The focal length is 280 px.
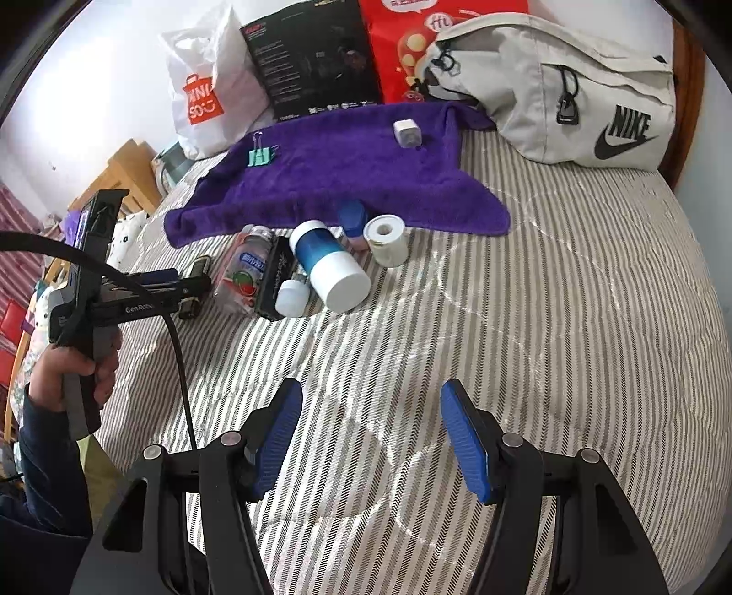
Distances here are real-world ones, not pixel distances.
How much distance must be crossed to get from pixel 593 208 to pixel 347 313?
26.6 centimetres

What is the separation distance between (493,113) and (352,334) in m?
0.302

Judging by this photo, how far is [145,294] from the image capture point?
6.64 inches

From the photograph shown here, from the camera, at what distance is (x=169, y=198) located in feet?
1.412

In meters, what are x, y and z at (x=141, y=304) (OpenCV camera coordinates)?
(-0.179, -0.005, 0.166)

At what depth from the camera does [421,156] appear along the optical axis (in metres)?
0.281

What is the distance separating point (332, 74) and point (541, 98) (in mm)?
326

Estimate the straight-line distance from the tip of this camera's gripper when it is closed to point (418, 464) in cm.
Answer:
6.2

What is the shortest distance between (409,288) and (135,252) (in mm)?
488

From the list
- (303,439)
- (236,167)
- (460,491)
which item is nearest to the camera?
(460,491)

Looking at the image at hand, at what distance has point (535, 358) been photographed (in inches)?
6.30

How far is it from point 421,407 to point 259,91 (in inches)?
22.11

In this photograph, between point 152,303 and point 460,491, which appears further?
point 152,303

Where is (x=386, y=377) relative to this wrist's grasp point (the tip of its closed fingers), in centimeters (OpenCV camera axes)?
(0.9, 0.6, 4.7)

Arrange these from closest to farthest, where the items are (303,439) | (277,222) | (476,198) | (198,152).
(303,439), (476,198), (277,222), (198,152)

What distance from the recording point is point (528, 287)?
18.5 centimetres

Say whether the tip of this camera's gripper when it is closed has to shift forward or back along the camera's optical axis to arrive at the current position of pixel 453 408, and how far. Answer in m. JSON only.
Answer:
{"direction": "back", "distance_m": 0.031}

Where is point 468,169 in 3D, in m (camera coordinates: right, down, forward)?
(0.105, -0.153, 0.263)

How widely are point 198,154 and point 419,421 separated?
639 mm

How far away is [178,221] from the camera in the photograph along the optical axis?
0.944 feet

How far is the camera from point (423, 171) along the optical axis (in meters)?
0.265

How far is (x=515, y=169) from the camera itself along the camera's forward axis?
0.252 meters

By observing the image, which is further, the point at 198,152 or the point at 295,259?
the point at 198,152

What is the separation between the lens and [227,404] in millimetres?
189

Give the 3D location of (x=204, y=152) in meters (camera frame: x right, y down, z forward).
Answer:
(-0.350, -0.332, 0.444)

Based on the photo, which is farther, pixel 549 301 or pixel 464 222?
pixel 464 222

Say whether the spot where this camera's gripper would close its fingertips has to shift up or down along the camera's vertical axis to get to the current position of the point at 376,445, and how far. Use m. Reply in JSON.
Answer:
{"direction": "down", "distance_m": 0.045}
